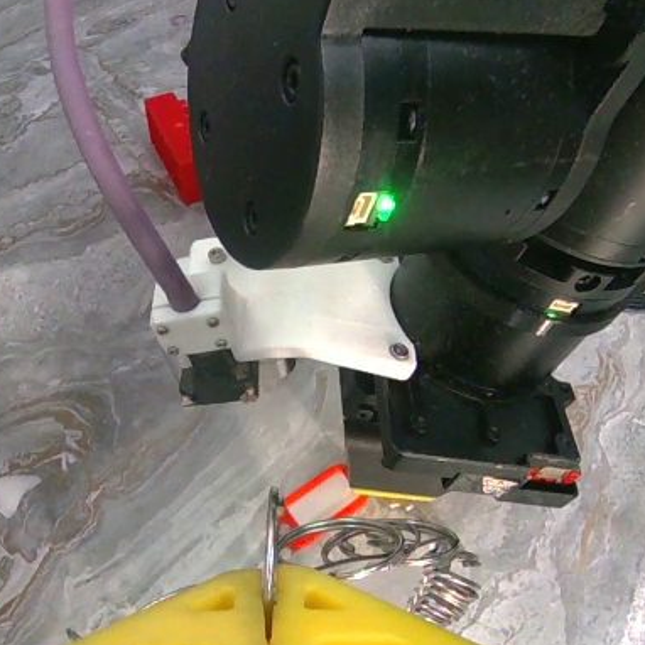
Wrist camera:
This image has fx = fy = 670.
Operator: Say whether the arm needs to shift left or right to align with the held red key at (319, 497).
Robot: right
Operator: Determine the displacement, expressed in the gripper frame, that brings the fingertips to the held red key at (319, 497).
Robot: Right: 2.5 cm, down: 10.6 cm, forward: 16.5 cm.
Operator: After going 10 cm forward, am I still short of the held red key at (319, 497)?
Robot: Yes.
